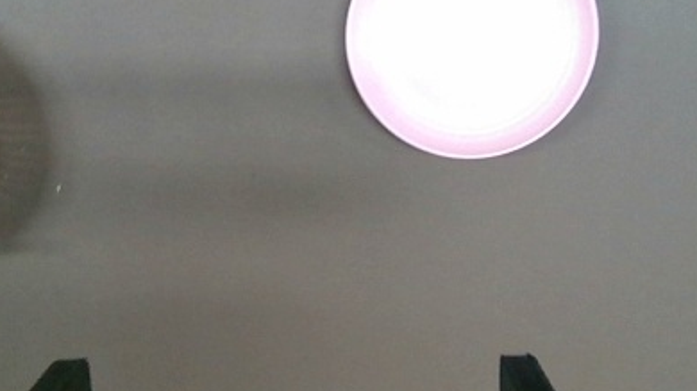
### Which direction, up or down in its own view, must the hand go to point right at the pink plate at [470, 24]?
Up

### Estimate how far the pink plate at [470, 24] sits to the left or right of the gripper tips.
Right: 4.7 inches

### How far ahead along the tool axis is the pink plate at [470, 24] from the TCP?
Around 16.0 inches

